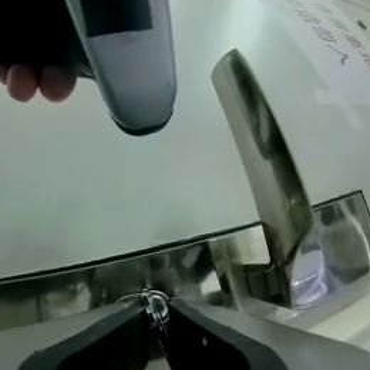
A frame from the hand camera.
<question>Range to pixel (22,262)?</question>
<answer>around 0.118m</answer>
<question>Range to the lock plate at (41,295)?</question>
<answer>around 0.109m</answer>
<question>Range to pixel (337,255)?</question>
<answer>around 0.147m</answer>
<question>Range to pixel (208,74)?</question>
<answer>around 0.201m</answer>
